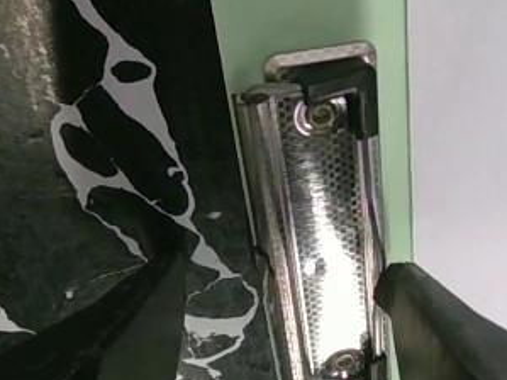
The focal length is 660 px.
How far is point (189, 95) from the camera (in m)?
0.132
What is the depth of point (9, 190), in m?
0.137
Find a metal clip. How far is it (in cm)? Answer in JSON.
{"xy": [309, 121], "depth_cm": 13.0}
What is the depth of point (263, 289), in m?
0.156
